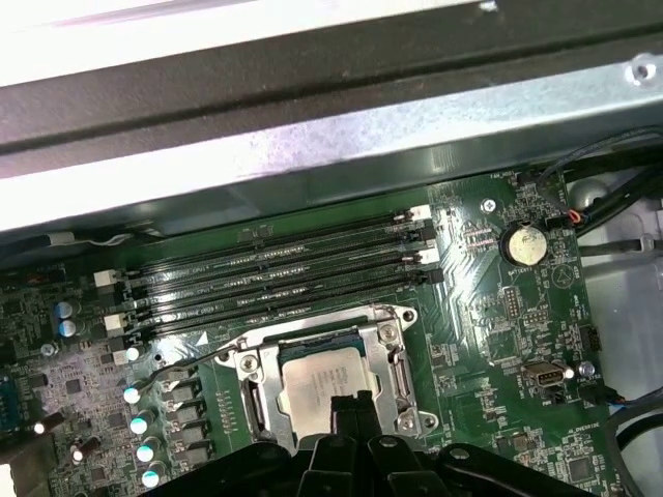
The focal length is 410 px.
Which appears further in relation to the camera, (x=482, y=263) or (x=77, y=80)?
(x=482, y=263)

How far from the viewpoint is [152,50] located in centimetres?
21.9

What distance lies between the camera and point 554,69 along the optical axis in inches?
2.30

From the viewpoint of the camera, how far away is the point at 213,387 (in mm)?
203

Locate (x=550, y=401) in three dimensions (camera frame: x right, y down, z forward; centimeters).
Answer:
(11.6, 7.8, 21.3)

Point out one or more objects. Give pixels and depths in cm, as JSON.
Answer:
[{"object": "case wall", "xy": [312, 155], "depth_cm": 5.7}, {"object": "cpu cover", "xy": [251, 388], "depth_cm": 20.2}]

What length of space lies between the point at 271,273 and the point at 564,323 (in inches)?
6.06

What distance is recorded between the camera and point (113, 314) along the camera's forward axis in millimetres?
184

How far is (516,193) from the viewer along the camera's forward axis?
21.2 cm

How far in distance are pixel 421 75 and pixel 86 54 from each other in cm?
22.8

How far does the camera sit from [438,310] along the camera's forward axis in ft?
0.687

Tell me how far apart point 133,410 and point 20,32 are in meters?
0.205

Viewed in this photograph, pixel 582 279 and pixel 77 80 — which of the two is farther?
pixel 582 279

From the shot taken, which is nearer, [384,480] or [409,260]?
[384,480]

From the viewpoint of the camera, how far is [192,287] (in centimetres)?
20.1

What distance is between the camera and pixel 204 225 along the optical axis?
19.5 cm

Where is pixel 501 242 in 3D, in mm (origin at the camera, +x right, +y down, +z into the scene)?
(89, -5, 211)
